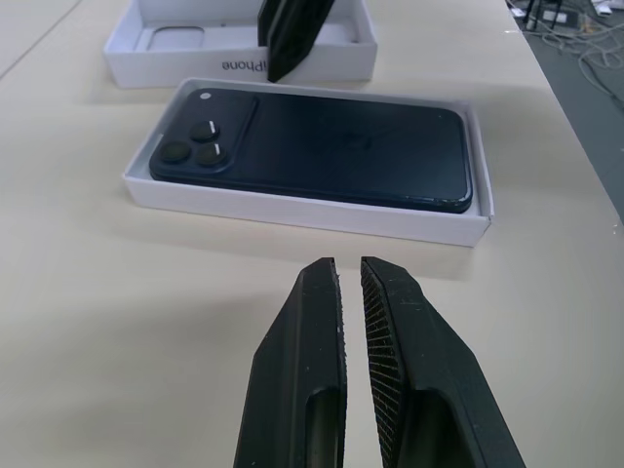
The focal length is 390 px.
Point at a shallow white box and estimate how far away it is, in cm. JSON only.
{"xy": [293, 210], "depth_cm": 18.6}
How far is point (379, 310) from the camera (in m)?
0.076
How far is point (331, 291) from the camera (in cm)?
7.8
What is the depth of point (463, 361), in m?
0.063
